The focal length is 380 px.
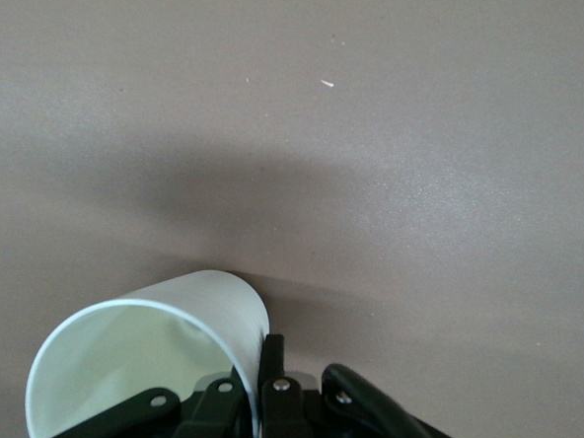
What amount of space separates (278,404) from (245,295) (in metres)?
0.08

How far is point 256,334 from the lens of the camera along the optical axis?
0.16m

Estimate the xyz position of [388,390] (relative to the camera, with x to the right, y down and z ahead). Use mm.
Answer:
(48, 86, 193)

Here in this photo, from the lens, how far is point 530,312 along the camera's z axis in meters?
0.19

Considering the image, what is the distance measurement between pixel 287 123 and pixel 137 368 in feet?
0.45

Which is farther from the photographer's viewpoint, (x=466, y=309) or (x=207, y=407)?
(x=466, y=309)

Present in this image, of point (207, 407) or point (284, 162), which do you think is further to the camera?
point (284, 162)

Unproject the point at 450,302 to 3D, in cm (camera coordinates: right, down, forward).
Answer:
(7.7, 4.1, 18.8)

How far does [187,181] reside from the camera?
192 millimetres

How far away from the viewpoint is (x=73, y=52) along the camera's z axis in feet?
0.63

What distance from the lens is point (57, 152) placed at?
0.640ft

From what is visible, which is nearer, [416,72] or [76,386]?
[76,386]

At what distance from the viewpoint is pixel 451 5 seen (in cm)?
17.8

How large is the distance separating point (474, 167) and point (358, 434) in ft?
0.44

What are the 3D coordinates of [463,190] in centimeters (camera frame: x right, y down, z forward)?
(8.2, -1.4, 18.4)

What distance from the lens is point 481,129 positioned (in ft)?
0.59

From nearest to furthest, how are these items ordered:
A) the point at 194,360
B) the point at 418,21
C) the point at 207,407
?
the point at 207,407 < the point at 418,21 < the point at 194,360

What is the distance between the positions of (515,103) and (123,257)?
0.681 feet

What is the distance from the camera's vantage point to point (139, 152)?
0.631 feet

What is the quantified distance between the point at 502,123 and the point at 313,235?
4.10 inches

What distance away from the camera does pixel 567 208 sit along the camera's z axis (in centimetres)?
18.1

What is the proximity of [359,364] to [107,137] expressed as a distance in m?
0.17

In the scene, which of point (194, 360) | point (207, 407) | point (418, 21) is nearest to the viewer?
point (207, 407)
